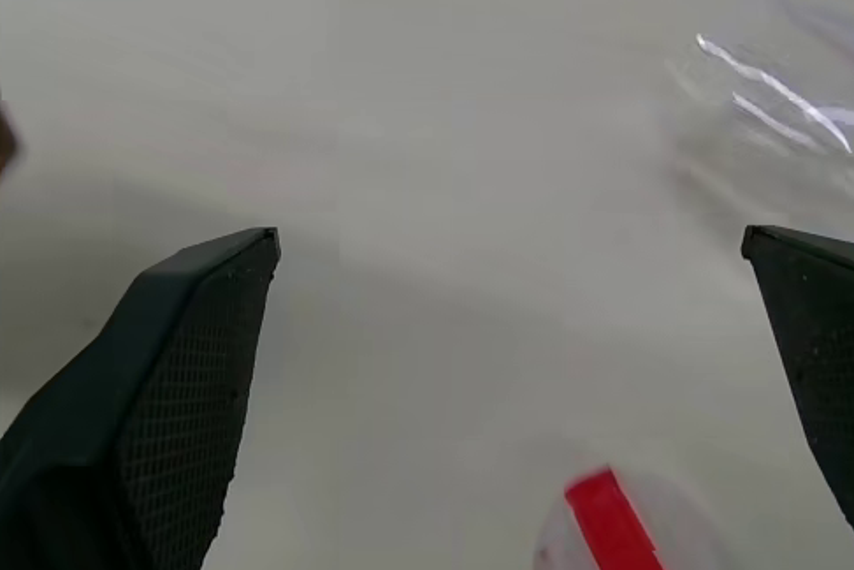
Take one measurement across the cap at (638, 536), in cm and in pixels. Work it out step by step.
Real span: about 3.3 cm
Endpoints: (540, 536), (717, 536)
Span in pixels = 717 - 540 = 177 px
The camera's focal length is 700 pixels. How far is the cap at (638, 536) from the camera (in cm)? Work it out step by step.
Depth = focal length * real span / span in pixels = 700 * 3.3 / 177 = 13.1 cm
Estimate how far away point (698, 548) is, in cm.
12.3
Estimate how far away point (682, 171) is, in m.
0.219
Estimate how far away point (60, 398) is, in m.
0.061
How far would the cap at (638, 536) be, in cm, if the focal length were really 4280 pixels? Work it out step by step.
Depth = focal length * real span / span in pixels = 4280 * 3.3 / 177 = 79.8 cm
